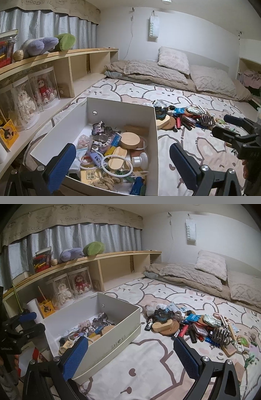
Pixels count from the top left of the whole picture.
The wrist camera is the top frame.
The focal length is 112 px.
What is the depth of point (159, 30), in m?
1.084
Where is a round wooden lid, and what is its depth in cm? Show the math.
Pixel: (129, 140)
Opposite edges: (120, 140), (140, 140)
Size in the image = 140 − 120 = 20 px
Actual size ≈ 6.4 cm
Depth = focal length × actual size / size in the image = 112 × 6.4 / 20 = 35.8 cm
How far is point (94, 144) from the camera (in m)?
0.331
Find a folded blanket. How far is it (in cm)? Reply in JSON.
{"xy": [169, 71], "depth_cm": 104.2}
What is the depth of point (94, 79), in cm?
97.9
